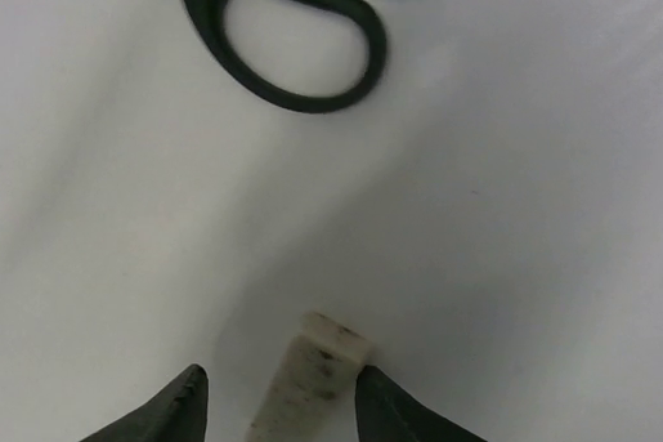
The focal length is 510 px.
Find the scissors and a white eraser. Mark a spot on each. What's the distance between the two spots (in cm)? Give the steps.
Scissors: pixel (211, 13), depth ≈ 11.3 cm
White eraser: pixel (326, 357), depth ≈ 13.7 cm
Offset across the image ≈ 8.5 cm
Depth offset = 13.7 - 11.3 = 2.4 cm
Total distance = √(offset across the image² + depth offset²) = √(8.5² + 2.4²) = 8.8 cm
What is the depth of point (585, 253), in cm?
11.4
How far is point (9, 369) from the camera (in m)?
0.207
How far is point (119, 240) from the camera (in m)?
0.157
